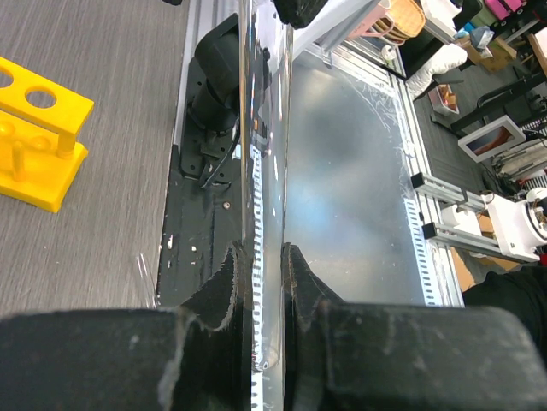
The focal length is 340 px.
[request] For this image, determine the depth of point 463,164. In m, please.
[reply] ~3.073 meters
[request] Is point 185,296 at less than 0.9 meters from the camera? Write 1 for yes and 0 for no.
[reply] 1
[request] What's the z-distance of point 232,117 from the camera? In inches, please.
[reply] ~16.9 inches
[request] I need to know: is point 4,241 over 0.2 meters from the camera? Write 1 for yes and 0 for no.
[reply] 1
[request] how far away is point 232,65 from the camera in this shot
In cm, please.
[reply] ~35.3 centimeters
